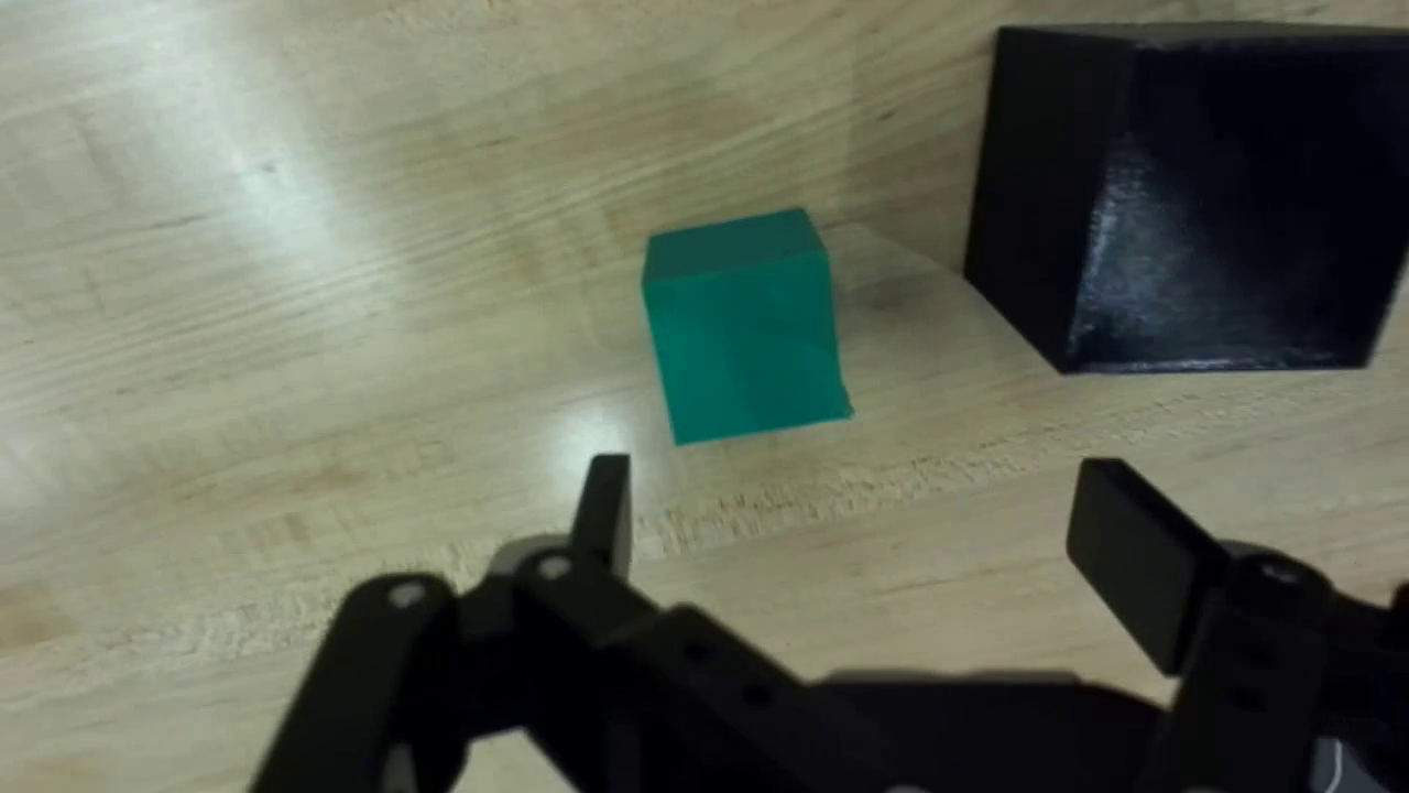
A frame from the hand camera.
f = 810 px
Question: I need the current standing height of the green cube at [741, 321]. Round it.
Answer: Around 2 in

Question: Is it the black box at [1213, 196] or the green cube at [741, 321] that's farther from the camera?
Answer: The green cube

